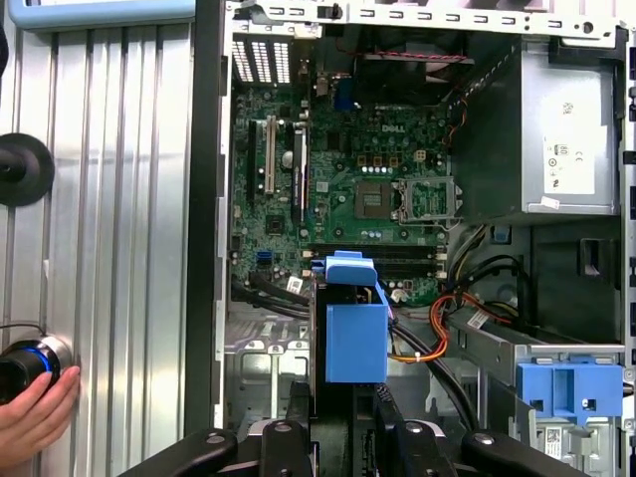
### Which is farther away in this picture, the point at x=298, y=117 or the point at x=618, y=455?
The point at x=298, y=117

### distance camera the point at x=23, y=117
0.450 m

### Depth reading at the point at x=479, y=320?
0.409 m

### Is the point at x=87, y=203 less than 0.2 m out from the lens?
No

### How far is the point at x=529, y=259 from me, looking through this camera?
0.463 m

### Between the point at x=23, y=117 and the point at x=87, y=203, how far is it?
0.124 m

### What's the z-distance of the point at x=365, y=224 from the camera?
0.447 m

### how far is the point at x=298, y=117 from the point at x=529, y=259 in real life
0.318 m

